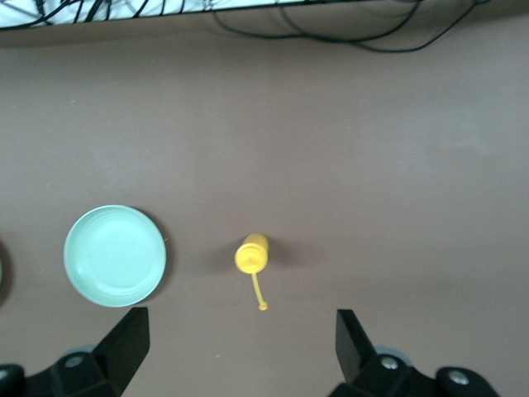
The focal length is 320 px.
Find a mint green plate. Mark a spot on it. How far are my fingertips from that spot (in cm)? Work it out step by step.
Where the fingertips would meet: at (245, 316), depth ≈ 16.4 cm
Mint green plate: at (114, 247), depth ≈ 63.2 cm
Forward = object depth − fingertip depth = 63.2 − 16.4 = 46.8 cm
Right of the fingertips ≈ -29.1 cm
Down from the fingertips ≈ 3.5 cm
Straight-line distance = √(forward² + right² + down²) = √(46.8² + (-29.1)² + 3.5²) = 55.2 cm
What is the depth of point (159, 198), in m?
0.634
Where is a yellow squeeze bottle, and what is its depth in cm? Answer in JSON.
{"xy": [252, 254], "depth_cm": 47.9}
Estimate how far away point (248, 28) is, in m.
0.617
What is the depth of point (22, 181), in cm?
64.1
